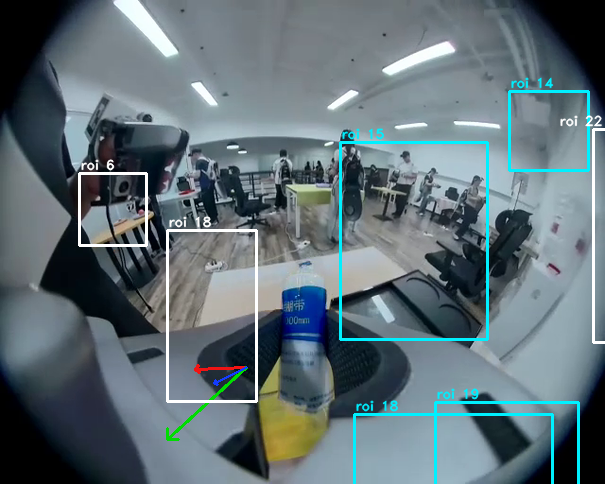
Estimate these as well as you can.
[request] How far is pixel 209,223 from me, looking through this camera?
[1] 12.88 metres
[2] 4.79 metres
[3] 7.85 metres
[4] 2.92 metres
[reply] [4]
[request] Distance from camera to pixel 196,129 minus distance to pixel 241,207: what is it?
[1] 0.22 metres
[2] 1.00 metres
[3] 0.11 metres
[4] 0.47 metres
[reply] [2]
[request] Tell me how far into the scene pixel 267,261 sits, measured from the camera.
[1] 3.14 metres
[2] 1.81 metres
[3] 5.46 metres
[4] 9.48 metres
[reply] [2]
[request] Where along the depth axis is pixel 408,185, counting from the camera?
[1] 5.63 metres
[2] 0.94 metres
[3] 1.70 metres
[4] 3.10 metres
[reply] [4]
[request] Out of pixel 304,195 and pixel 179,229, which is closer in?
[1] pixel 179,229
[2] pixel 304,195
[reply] [2]
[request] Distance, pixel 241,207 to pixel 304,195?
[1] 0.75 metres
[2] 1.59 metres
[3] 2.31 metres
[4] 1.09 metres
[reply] [4]
